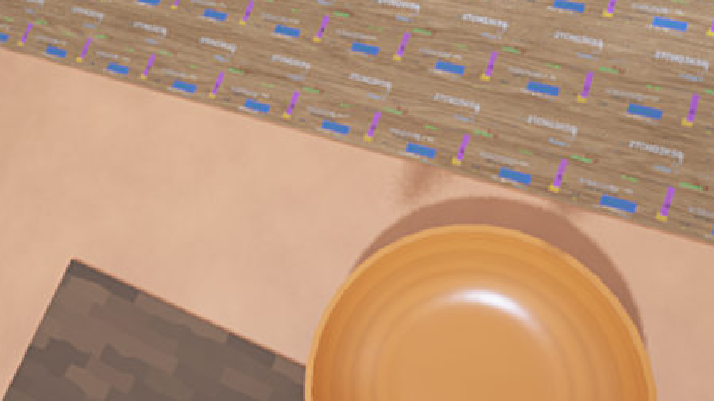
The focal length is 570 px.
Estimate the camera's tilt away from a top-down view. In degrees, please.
approximately 18°
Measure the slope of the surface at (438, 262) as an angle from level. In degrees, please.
approximately 44°
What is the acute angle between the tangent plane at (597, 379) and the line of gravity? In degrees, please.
approximately 51°
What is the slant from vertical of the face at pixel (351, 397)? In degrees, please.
approximately 52°
